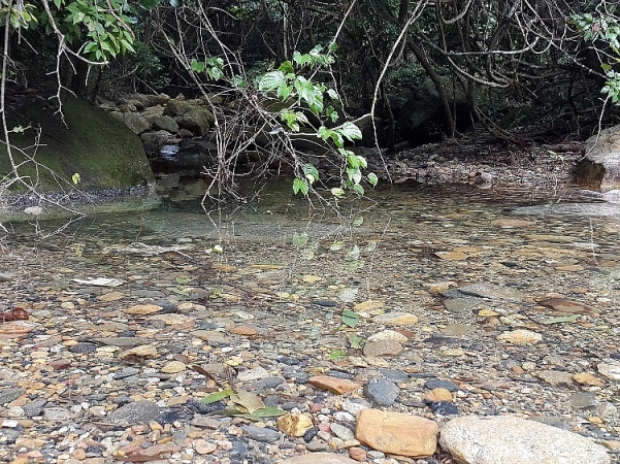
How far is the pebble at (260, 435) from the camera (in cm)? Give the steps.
Opposite edges: (242, 430), (280, 437)
Actual span ≈ 8.2 cm
Span in the image = √((280 − 242)² + (437 − 430)²) = 39 px
Focal length ≈ 590 px
Distance from the camera = focal length × actual span ÷ span in the image = 590 × 8.2 ÷ 39 = 124.1 cm
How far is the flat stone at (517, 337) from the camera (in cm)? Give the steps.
Opposite edges: (497, 336), (542, 336)
Actual span ≈ 13.8 cm
Span in the image = 542 − 497 = 45 px
Distance from the camera = focal length × actual span ÷ span in the image = 590 × 13.8 ÷ 45 = 180.9 cm
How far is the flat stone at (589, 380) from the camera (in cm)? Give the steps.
Opposite edges: (571, 378), (601, 380)
Actual span ≈ 7.6 cm
Span in the image = √((601 − 571)² + (380 − 378)²) = 30 px
Distance from the camera = focal length × actual span ÷ span in the image = 590 × 7.6 ÷ 30 = 149.5 cm
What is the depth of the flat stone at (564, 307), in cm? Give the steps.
Opposite edges: (537, 303), (594, 309)
Actual span ≈ 19.7 cm
Span in the image = √((594 − 537)² + (309 − 303)²) = 57 px
Distance from the camera = focal length × actual span ÷ span in the image = 590 × 19.7 ÷ 57 = 203.9 cm
